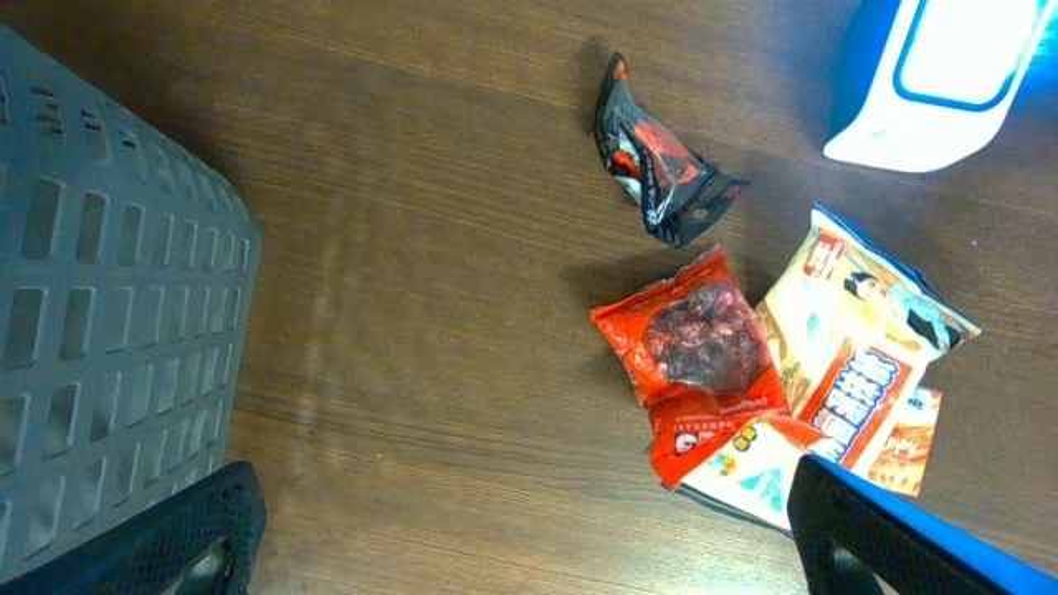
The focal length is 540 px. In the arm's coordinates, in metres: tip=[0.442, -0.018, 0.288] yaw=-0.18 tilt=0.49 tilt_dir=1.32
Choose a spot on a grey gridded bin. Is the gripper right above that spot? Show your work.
Grey gridded bin: at (129, 237)
Going straight down, the gripper lands at: (513, 356)
Error right in the picture ≈ -0.161 m
Error up in the picture ≈ 0.062 m
Picture right, in the arm's axes = (cos(yaw), sin(yaw)) = (cos(-0.18), sin(-0.18)) = (0.984, -0.179)
Picture up, in the arm's axes = (-sin(yaw), cos(yaw)) = (0.179, 0.984)
Move = error right · picture right + error up · picture up = -0.161 · (0.984, -0.179) + 0.062 · (0.179, 0.984) = (-0.147, 0.090) m
Target = tip + move = (0.442, -0.018) + (-0.147, 0.090) = (0.295, 0.072) m
Length of the move = √((-0.147)² + 0.090²) = 0.172 m
Lined up (within 0.02 m)? 0.172 ≥ 0.02, so no
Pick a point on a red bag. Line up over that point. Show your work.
Red bag: at (685, 331)
Going straight down, the gripper lands at: (513, 356)
Error right in the picture ≈ 0.113 m
Error up in the picture ≈ 0.021 m
Picture right, in the arm's axes = (cos(yaw), sin(yaw)) = (cos(-0.18), sin(-0.18)) = (0.984, -0.179)
Picture up, in the arm's axes = (-sin(yaw), cos(yaw)) = (0.179, 0.984)
Move = error right · picture right + error up · picture up = 0.113 · (0.984, -0.179) + 0.021 · (0.179, 0.984) = (0.115, 0.000) m
Target = tip + move = (0.442, -0.018) + (0.115, 0.000) = (0.557, -0.018) m
Length of the move = √(0.115² + 0.000²) = 0.115 m
Lined up before the move (within 0.02 m)? 0.115 ≥ 0.02, so no
